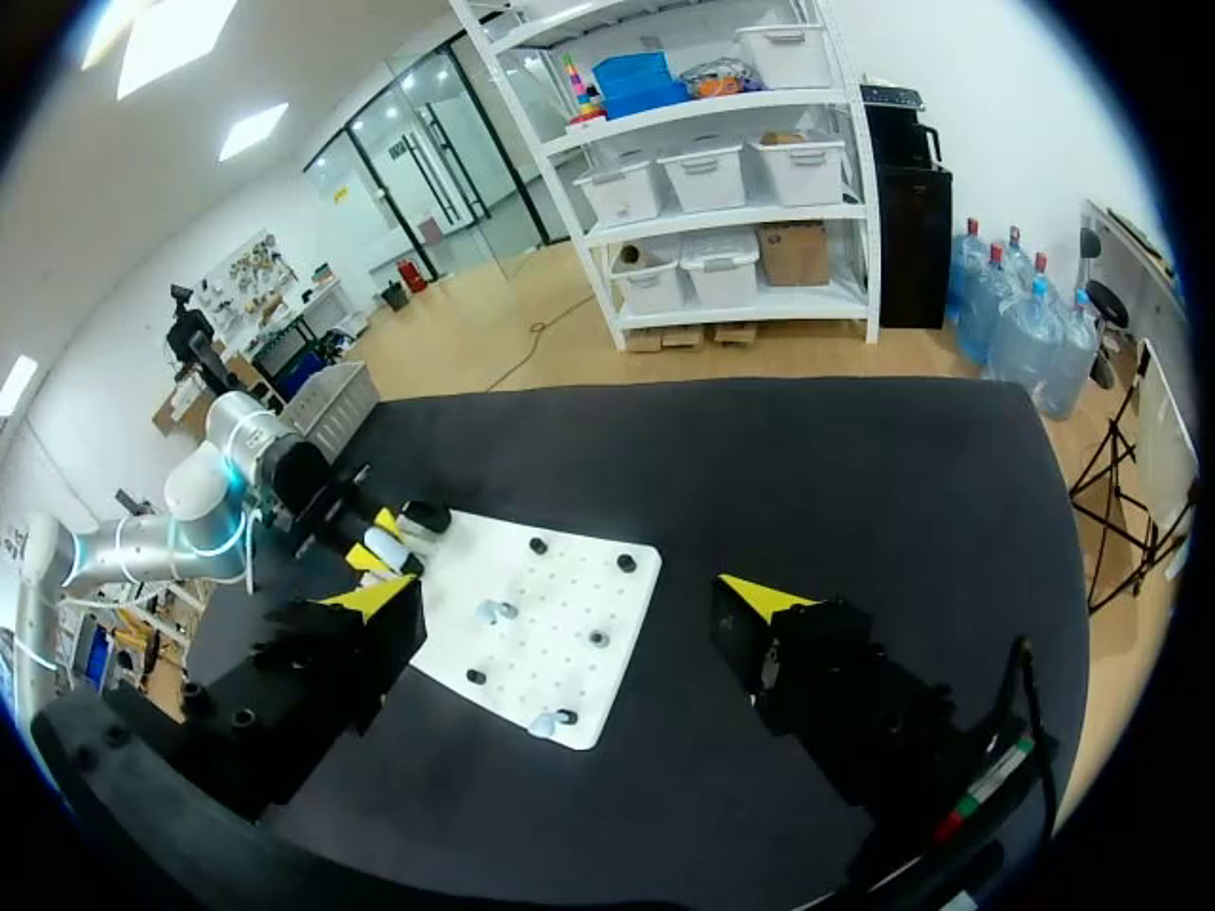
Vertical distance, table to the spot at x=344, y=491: 8 centimeters
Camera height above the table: 27 centimeters
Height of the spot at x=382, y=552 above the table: 6 centimeters
